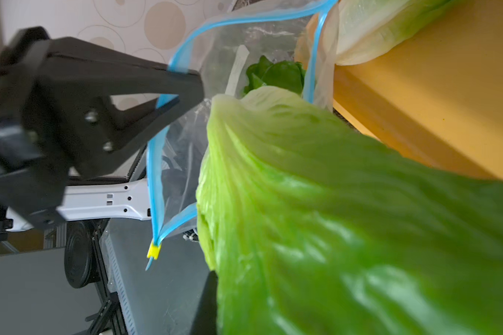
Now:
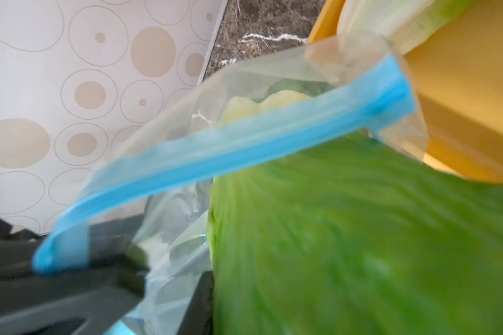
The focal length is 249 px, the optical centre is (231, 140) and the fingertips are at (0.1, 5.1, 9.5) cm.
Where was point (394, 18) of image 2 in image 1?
[362, 27]
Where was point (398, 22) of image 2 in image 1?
[366, 30]
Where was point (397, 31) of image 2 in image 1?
[365, 38]
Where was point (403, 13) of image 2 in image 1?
[371, 24]
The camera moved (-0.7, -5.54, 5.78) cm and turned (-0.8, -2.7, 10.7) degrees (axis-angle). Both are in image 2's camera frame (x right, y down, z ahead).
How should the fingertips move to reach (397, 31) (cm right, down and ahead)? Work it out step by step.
Match in image 1: (365, 38)
Lens distortion: small
With the camera's turn undone = (365, 38) rotated by (0.8, 2.7, -10.7) degrees = (359, 6)
Parallax in x = 359 - 397 = -38 px
Pixels from centre = 359 - 231 = 128 px
Depth = (focal length * move right - pixels from centre * move ahead) / parallax = (249 * (-0.7) - 128 * 5.78) / (-38) = (-174.3 - 739.84) / (-38) = -914.14 / (-38) = 24.1 cm
Right of the camera ≈ 16.1 cm
Down from the camera ≈ -9.9 cm
From the fingertips = (right, down, depth) - fingertips = (16.1, -9.9, 24.1) - (0.1, 5.1, 9.5) = (16.0, -15.0, 14.6) cm
Would the fingertips close on that exact spot? no
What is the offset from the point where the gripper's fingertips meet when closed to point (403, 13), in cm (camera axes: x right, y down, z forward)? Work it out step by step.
Match in image 1: (371, 24)
Lens distortion: small
With the camera's turn undone = (371, 24) rotated by (0.8, 2.7, -10.7) degrees = (362, -9)
Parallax in x = 362 - 403 = -41 px
Pixels from centre = 362 - 231 = 131 px
Depth = (focal length * move right - pixels from centre * move ahead) / parallax = (249 * (-0.7) - 131 * 5.78) / (-41) = (-174.3 - 757.18) / (-41) = -931.48 / (-41) = 22.7 cm
Right of the camera ≈ 15.8 cm
Down from the camera ≈ -10.9 cm
From the fingertips = (right, down, depth) - fingertips = (15.8, -10.9, 22.7) - (0.1, 5.1, 9.5) = (15.7, -16.0, 13.2) cm
Would the fingertips close on that exact spot? no
